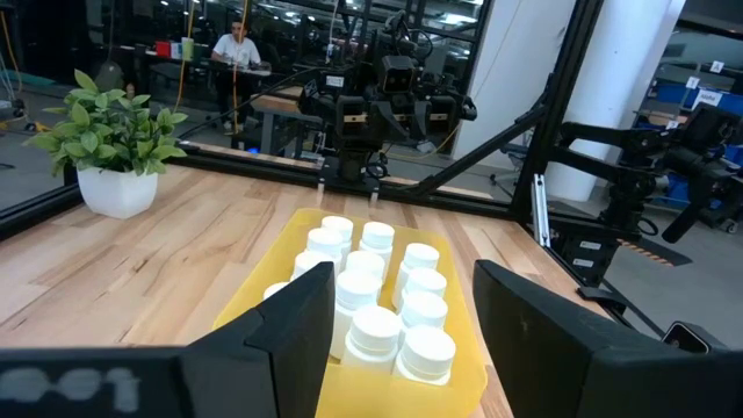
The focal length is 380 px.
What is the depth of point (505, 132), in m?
0.73
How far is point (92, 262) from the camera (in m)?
0.39
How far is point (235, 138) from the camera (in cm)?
301.5
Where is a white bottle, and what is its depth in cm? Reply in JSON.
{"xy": [373, 336], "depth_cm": 25.8}
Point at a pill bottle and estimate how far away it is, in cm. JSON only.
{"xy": [377, 236], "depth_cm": 42.1}
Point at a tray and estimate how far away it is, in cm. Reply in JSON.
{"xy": [362, 393], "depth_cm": 23.1}
